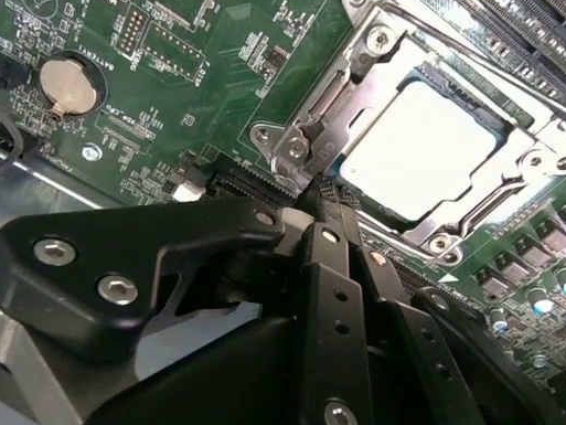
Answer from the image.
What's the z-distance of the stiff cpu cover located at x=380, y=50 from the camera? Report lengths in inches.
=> Somewhere near 5.3 inches.
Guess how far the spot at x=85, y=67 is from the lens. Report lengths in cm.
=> About 15.3 centimeters from the camera.
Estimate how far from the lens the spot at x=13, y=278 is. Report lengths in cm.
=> Approximately 6.6 centimeters.
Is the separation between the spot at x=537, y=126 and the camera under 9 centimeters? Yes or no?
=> no
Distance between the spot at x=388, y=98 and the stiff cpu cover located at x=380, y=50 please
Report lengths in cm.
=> It's about 1.6 centimeters.
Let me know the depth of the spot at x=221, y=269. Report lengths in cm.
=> Roughly 10.6 centimeters from the viewpoint.
